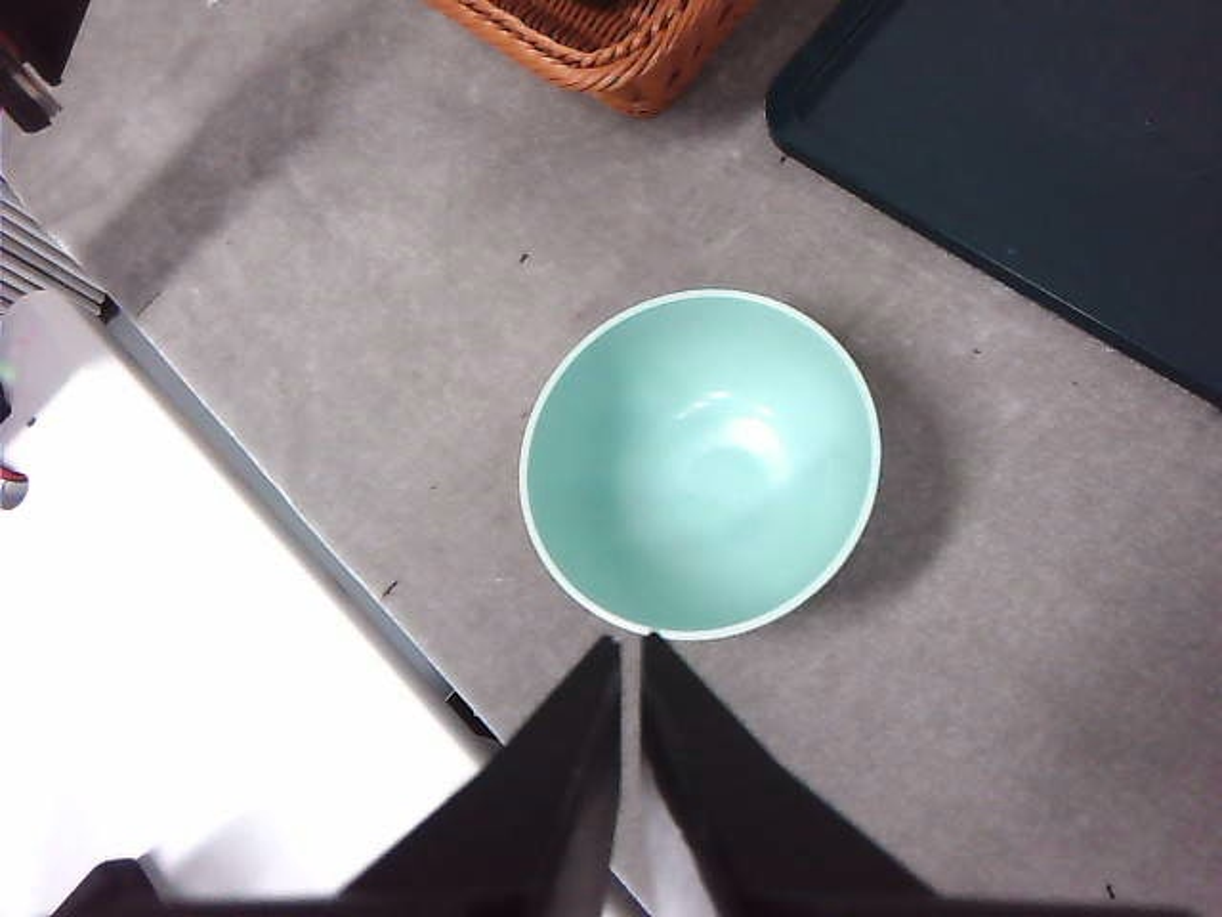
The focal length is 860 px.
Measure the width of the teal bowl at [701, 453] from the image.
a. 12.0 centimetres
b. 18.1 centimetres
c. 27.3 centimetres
a
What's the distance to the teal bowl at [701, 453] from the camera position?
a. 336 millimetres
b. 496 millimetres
a
